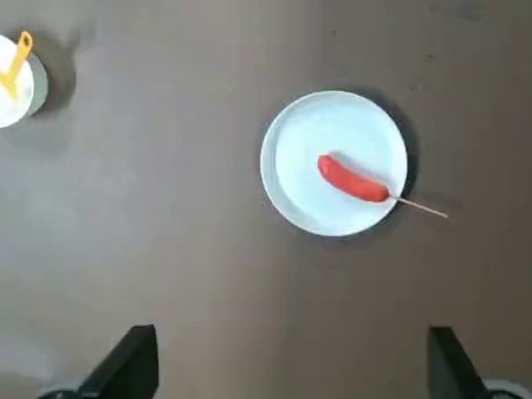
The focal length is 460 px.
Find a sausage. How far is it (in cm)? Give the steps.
Position in the image: (344, 179)
Opposite edges: (317, 162), (384, 200)
Apparent size = √((384 - 317)² + (200 - 162)²) = 77 px
Real size ≈ 9.6 cm
Depth = focal length × real size / apparent size = 460 × 9.6 / 77 = 57.4 cm
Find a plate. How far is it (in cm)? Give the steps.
Position in the image: (344, 126)
Opposite edges: (260, 163), (406, 163)
Apparent size = 406 - 260 = 146 px
Real size ≈ 18.4 cm
Depth = focal length × real size / apparent size = 460 × 18.4 / 146 = 58.0 cm
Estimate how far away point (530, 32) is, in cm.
54.2
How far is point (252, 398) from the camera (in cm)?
66.1
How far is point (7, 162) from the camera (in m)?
0.637
